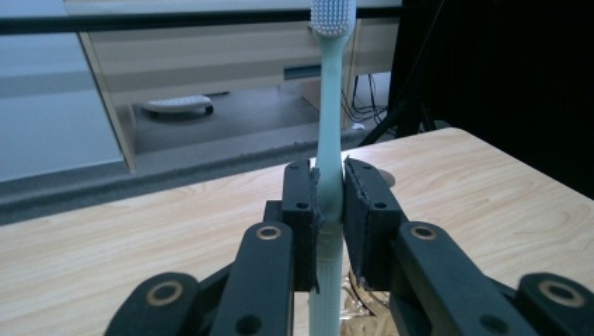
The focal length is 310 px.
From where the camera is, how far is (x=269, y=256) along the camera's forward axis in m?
0.063

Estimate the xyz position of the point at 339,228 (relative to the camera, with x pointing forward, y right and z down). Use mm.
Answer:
(109, 15, 22)

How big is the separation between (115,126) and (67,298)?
121.6cm

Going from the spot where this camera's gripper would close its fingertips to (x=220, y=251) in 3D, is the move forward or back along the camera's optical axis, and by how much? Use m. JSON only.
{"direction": "forward", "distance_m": 0.217}

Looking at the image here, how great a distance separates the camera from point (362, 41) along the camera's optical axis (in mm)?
1494

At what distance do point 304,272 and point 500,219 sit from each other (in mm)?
390

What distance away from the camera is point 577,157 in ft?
3.320

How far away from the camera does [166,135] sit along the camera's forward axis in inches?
67.14

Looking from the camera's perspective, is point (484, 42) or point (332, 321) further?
point (484, 42)

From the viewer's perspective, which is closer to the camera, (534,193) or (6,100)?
(534,193)

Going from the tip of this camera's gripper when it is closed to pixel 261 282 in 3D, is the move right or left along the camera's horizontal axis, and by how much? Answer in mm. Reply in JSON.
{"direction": "left", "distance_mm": 16}

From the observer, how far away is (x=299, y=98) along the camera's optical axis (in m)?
2.136

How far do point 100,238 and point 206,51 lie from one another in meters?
1.120

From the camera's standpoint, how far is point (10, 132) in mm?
1176

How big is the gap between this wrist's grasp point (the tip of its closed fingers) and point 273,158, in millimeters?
1437

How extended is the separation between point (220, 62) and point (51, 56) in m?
0.608

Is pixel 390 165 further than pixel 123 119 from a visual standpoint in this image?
No

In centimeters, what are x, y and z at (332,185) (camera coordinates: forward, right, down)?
(10.5, 1.2, 0.6)

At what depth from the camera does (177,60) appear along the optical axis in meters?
1.269

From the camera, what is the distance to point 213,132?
1.730 metres

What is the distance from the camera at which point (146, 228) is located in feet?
1.162

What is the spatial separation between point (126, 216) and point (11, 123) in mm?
1215

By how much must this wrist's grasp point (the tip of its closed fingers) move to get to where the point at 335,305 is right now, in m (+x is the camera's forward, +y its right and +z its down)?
(0.008, 0.006, 0.048)

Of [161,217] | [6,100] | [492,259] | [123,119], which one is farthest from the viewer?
[123,119]

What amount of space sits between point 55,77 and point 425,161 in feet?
4.351

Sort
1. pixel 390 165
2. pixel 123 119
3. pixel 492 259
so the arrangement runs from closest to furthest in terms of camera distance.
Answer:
pixel 492 259 < pixel 390 165 < pixel 123 119

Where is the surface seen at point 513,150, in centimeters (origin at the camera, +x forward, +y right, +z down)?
(121.4, 87.0, -7.1)
